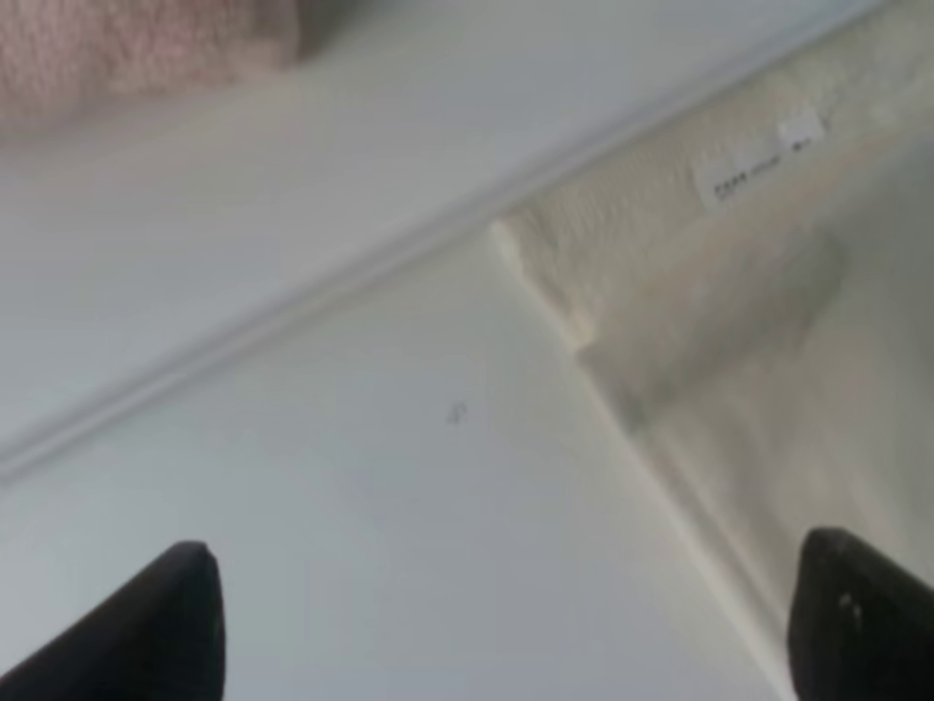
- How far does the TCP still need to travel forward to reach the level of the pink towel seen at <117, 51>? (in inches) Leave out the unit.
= 2.2
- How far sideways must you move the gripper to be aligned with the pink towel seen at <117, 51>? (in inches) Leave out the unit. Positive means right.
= -2.5
